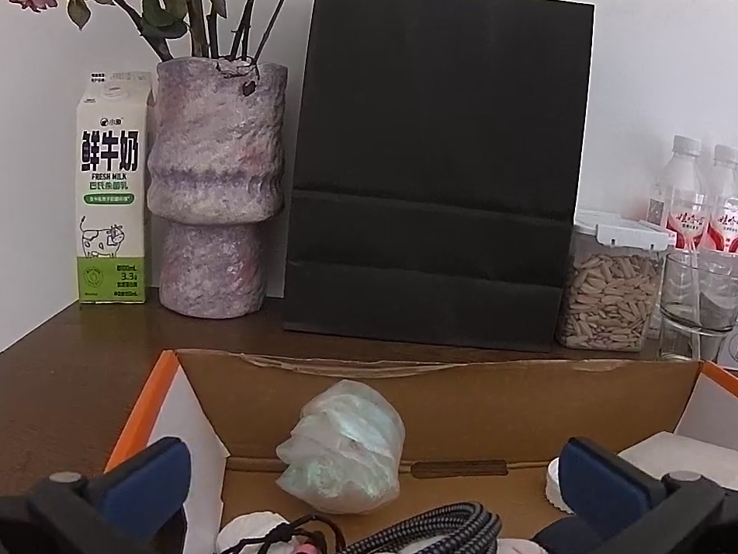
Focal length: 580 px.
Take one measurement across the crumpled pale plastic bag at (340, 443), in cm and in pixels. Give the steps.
Physical size: about 6.6 cm
Edges: (333, 514), (348, 380)
Size in the image = sqrt((348 - 333)^2 + (514 - 380)^2) = 135 px
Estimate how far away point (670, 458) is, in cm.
26.6
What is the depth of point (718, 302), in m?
0.489
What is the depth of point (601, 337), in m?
0.543
